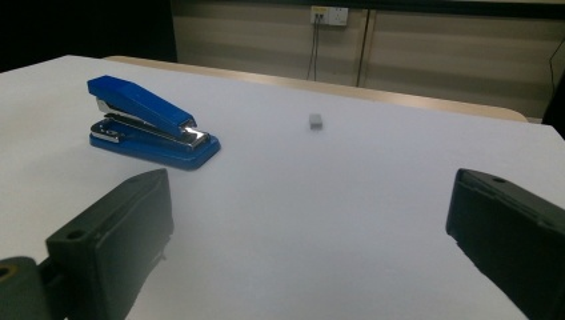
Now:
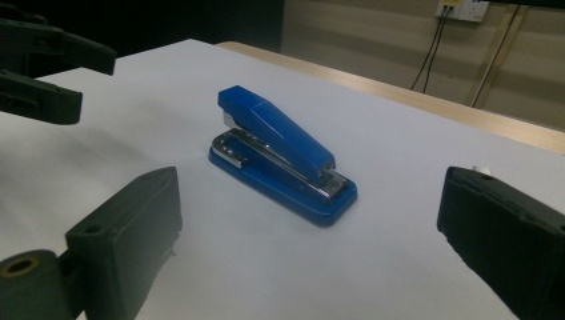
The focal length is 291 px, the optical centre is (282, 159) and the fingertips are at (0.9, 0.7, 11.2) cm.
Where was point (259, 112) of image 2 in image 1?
[127, 92]
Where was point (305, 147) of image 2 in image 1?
[168, 112]
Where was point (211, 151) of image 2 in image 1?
[91, 136]
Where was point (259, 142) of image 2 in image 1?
[130, 117]
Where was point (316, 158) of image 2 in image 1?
[177, 118]
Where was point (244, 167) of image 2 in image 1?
[122, 141]
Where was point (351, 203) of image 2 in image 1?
[216, 151]
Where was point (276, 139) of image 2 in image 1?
[143, 110]
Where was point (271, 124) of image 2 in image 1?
[137, 100]
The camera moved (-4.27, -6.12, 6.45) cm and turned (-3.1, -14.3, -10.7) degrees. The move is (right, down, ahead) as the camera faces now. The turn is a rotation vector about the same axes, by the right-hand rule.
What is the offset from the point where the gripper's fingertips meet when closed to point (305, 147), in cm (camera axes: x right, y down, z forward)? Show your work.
Same point in image 1: (168, 112)
Lens distortion: small
With the camera's turn undone = (168, 112) rotated by (3.1, 14.3, 10.7) degrees = (256, 86)
Disparity in y = 86 − 147 = -61 px
Pixels from centre = 86 − 159 = -73 px
Depth = (focal length × move down − pixels from centre × move ahead) ÷ disparity = (291 × (-6.12) − (-73) × 6.45) ÷ (-61) = (-1780.92 − (-470.85)) ÷ (-61) = -1310.07 ÷ (-61) = 21.5 cm
Right of the camera = (x − centre x) × depth ÷ focal length = (305 − 282) × 21.5 ÷ 291 = 1.7 cm
Down from the camera = (y − centre y) × depth ÷ focal length = (147 − 159) × 21.5 ÷ 291 = -0.9 cm
Offset = (right, down, depth) − fingertips = (1.7, -0.9, 21.5) − (0.9, 0.7, 11.2) = (0.8, -1.6, 10.3) cm
Between the fingers? no
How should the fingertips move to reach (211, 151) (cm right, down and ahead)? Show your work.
Same point in image 1: (91, 136)
Lens distortion: small
With the camera's turn undone = (91, 136) rotated by (3.1, 14.3, 10.7) degrees = (188, 99)
Disparity in y = 99 − 151 = -52 px
Pixels from centre = 99 − 159 = -60 px
Depth = (focal length × move down − pixels from centre × move ahead) ÷ disparity = (291 × (-6.12) − (-60) × 6.45) ÷ (-52) = (-1780.92 − (-387)) ÷ (-52) = -1393.92 ÷ (-52) = 26.8 cm
Right of the camera = (x − centre x) × depth ÷ focal length = (211 − 282) × 26.8 ÷ 291 = -6.5 cm
Down from the camera = (y − centre y) × depth ÷ focal length = (151 − 159) × 26.8 ÷ 291 = -0.7 cm
Offset = (right, down, depth) − fingertips = (-6.5, -0.7, 26.8) − (0.9, 0.7, 11.2) = (-7.4, -1.4, 15.6) cm
Between the fingers? no
